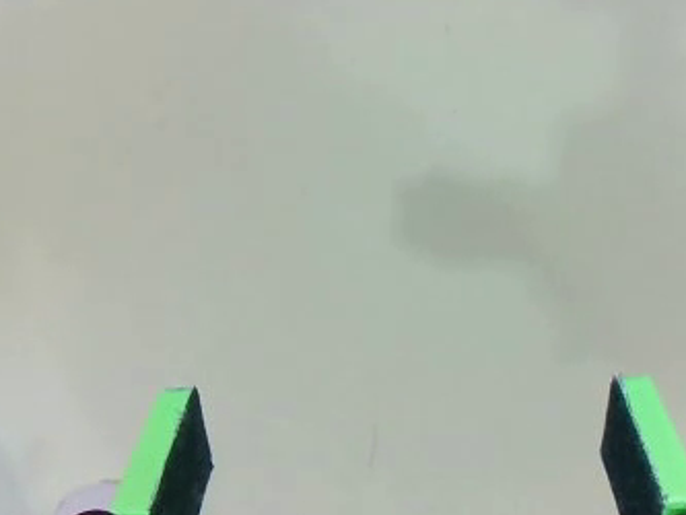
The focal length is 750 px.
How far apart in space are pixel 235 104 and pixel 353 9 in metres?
0.077

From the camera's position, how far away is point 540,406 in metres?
0.360

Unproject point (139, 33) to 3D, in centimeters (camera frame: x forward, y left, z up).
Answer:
(38.1, 11.1, 11.8)

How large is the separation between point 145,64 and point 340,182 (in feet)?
0.409

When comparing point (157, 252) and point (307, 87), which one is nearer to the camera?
point (307, 87)

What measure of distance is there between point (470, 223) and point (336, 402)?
0.384ft

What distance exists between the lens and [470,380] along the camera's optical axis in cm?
36.7

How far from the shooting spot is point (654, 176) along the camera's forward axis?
32.8 centimetres

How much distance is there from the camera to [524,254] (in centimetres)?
35.0

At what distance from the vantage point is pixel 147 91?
385 mm

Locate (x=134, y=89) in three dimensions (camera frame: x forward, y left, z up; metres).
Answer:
(0.386, 0.113, 0.088)

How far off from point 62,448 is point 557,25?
376 mm

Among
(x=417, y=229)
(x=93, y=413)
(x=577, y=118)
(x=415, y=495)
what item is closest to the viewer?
(x=577, y=118)

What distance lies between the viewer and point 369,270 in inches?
14.58

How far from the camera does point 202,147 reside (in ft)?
1.252

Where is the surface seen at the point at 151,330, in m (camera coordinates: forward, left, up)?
(0.408, 0.107, -0.042)

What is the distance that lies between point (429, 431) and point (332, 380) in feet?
0.185

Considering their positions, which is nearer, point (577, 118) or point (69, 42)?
point (577, 118)

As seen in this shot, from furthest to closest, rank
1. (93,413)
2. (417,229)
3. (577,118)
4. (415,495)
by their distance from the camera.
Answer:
(93,413)
(415,495)
(417,229)
(577,118)

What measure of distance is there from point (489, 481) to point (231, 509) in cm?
14.8

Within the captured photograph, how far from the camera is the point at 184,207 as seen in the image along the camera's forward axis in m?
0.390

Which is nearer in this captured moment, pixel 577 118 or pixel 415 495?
pixel 577 118

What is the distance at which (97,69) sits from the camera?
39.0 cm
